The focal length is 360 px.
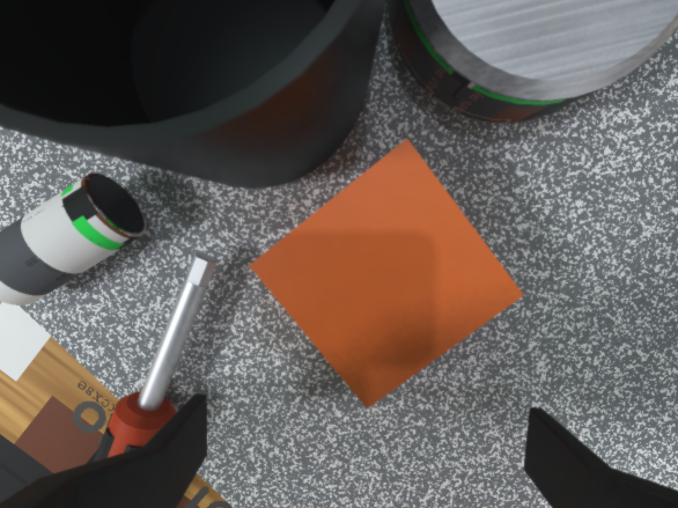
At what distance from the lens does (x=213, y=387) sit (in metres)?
0.15

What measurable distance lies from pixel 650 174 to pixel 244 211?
15.5 centimetres

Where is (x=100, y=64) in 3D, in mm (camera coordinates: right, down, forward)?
(-74, -59, 112)

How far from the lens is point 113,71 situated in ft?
0.39

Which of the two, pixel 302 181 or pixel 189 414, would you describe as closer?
pixel 189 414

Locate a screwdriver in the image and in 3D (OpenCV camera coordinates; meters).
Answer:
[150,405], at (-0.071, 0.057, 0.133)

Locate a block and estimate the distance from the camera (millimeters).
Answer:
(387, 275), 107 millimeters

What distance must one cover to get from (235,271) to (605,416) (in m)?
0.16

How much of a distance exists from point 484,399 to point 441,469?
0.117 ft

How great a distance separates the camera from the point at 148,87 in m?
0.13

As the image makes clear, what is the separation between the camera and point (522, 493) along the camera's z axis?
0.501ft

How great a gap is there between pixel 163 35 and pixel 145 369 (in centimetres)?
12.9

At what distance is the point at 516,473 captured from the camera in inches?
5.97

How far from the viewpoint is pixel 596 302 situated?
14.3 centimetres

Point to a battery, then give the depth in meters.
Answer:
(57, 241), 0.116 meters

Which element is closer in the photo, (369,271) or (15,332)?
(369,271)

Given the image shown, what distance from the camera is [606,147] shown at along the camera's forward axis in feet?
0.45

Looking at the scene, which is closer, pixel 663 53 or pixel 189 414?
pixel 189 414

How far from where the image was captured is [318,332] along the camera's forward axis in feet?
0.36

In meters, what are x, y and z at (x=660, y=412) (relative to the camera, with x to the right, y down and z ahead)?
(0.132, 0.065, 0.148)
